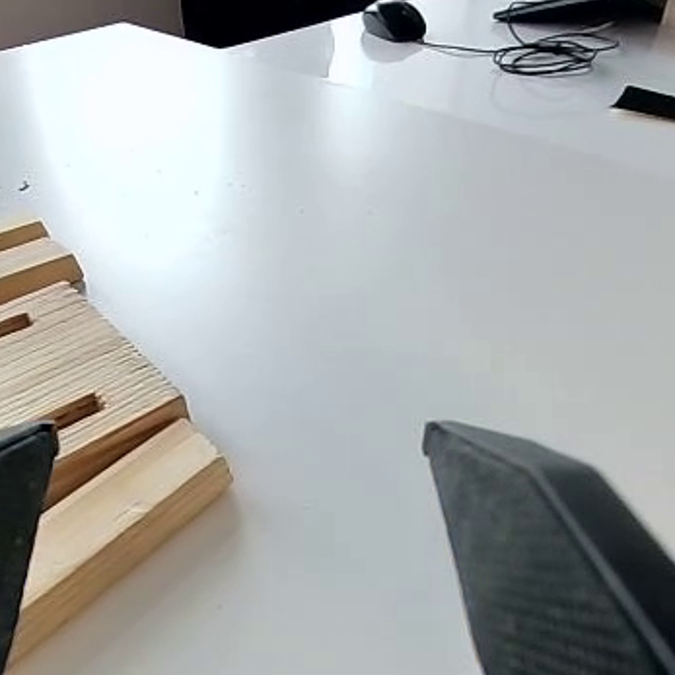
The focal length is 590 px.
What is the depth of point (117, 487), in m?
0.240
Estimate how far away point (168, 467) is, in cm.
24.5
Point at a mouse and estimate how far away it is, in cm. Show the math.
Position in the image: (391, 20)
Endpoints: (362, 20), (425, 20)
Apparent size = 425 - 362 = 63 px
True size: about 8.3 cm
Depth = focal length * true size / apparent size = 590 * 8.3 / 63 = 77.7 cm
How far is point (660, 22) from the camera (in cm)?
75.4
